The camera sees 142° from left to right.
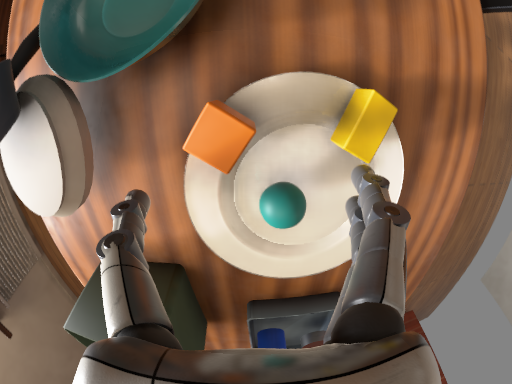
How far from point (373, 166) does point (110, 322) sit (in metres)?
0.22

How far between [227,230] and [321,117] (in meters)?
0.14

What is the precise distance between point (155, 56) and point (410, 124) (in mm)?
256

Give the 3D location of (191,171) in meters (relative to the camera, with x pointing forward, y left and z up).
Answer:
(0.169, 0.055, 0.017)

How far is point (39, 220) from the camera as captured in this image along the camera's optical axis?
1.06m

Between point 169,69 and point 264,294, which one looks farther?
point 264,294

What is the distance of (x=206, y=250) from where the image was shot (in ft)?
0.77

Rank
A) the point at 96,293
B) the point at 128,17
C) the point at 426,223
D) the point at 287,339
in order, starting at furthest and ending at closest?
1. the point at 287,339
2. the point at 426,223
3. the point at 96,293
4. the point at 128,17

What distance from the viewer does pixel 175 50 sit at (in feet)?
0.45

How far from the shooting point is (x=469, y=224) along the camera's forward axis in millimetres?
1267

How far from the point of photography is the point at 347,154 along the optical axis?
0.589ft

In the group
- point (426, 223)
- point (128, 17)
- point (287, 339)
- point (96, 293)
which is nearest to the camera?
point (128, 17)

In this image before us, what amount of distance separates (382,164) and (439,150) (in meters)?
0.11

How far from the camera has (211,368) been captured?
0.083 feet

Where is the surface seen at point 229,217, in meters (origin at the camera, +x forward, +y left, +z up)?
(0.199, 0.026, -0.025)

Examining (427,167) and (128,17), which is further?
(427,167)

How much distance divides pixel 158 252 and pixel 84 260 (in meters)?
0.17

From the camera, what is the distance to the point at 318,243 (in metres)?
0.22

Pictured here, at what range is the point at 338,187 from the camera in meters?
0.20

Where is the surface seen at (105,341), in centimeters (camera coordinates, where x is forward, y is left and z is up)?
(2.9, 3.3, -3.3)

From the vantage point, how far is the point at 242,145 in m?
0.12

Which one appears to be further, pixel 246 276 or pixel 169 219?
pixel 246 276

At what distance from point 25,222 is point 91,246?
6.861ft
